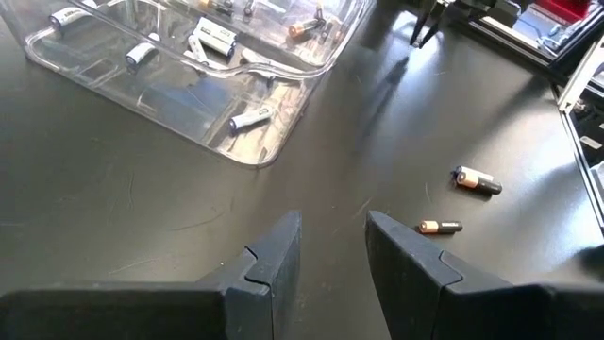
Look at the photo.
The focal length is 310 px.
If the gripper's shell got scuffed by the silvery-white battery seen at (242, 121), which side, left or right in the camera's view, would the scuff most likely be on?
=> left
A point one quarter of the way from the silvery-white battery seen at (242, 121) toward the copper-and-black battery seen at (430, 227) lies on which side of the silvery-white battery seen at (242, 121), left or right?
=> right
If a perception system reported the white battery seen at (225, 48)'s side relative to the gripper in the camera view with left and right swapped by a bug, which side would it report, left or right?
=> right
Were the wrist camera rolled upside down about its lens axis, would the copper-and-black battery seen at (430, 227) show up to the right or left of the white battery seen at (225, 48)?
=> left
